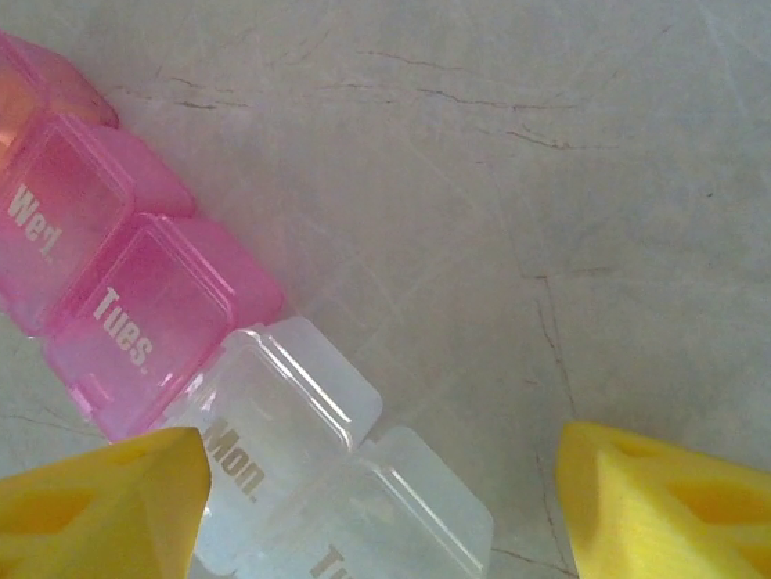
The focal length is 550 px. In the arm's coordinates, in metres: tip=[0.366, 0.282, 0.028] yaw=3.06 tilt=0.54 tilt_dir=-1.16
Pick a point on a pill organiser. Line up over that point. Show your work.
Pill organiser: at (176, 284)
Spot straight below the gripper: (383, 445)
Error right in the picture ≈ -0.034 m
Error up in the picture ≈ 0.029 m
Picture right, in the arm's axes = (cos(yaw), sin(yaw)) = (cos(3.06), sin(3.06)) = (-0.997, 0.082)
Picture up, in the arm's axes = (-sin(yaw), cos(yaw)) = (-0.082, -0.997)
Move = error right × picture right + error up × picture up = -0.034 × (-0.997, 0.082) + 0.029 × (-0.082, -0.997) = (0.032, -0.032) m
Goal = tip + move = (0.366, 0.282) + (0.032, -0.032) = (0.398, 0.250) m
Length of the move = √(0.032² + (-0.032)²) = 0.045 m
Lined up to begin with (within 0.02 m)? 0.045 ≥ 0.02, so no
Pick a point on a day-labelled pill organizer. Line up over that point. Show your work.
Day-labelled pill organizer: at (281, 409)
Spot straight below the gripper: (383, 445)
Error right in the picture ≈ -0.017 m
Error up in the picture ≈ 0.008 m
Picture right, in the arm's axes = (cos(yaw), sin(yaw)) = (cos(3.06), sin(3.06)) = (-0.997, 0.082)
Picture up, in the arm's axes = (-sin(yaw), cos(yaw)) = (-0.082, -0.997)
Move = error right × picture right + error up × picture up = -0.017 × (-0.997, 0.082) + 0.008 × (-0.082, -0.997) = (0.016, -0.009) m
Goal = tip + move = (0.366, 0.282) + (0.016, -0.009) = (0.382, 0.273) m
Length of the move = √(0.016² + (-0.009)²) = 0.018 m
Lined up to begin with (within 0.02 m)? 0.018 < 0.02, so yes
